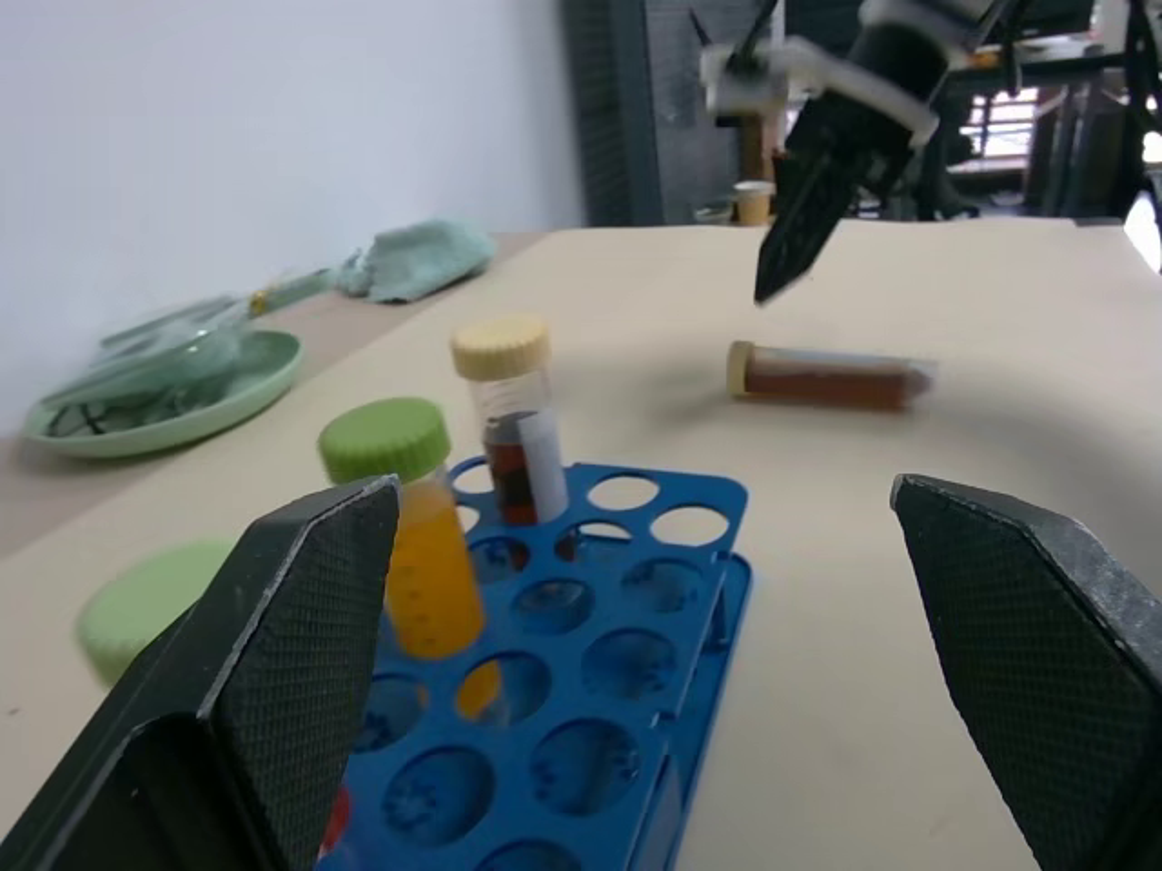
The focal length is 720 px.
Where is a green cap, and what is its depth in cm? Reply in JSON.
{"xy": [393, 436], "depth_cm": 18.4}
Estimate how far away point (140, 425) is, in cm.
49.1
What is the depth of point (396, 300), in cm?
74.7
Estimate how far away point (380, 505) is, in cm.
9.3
